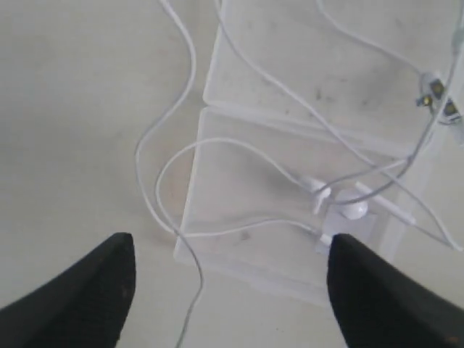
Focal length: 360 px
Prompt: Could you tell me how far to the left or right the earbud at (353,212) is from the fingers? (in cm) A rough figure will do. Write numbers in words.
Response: seven centimetres right

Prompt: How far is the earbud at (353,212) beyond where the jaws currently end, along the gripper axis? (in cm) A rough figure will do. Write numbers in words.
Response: seven centimetres

